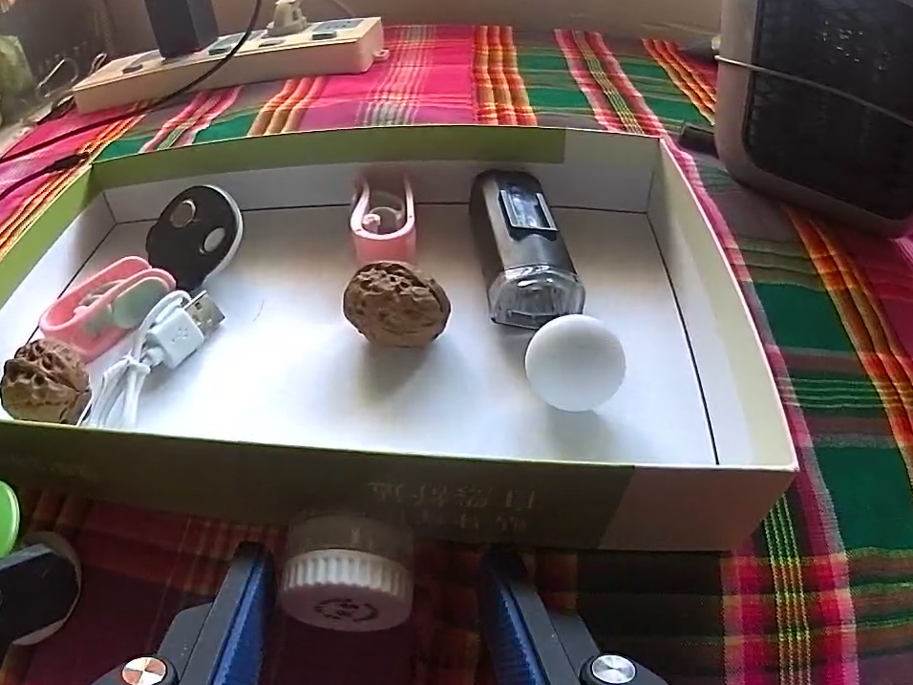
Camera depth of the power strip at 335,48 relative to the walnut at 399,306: farther.
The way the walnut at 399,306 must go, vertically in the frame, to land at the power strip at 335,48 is up.
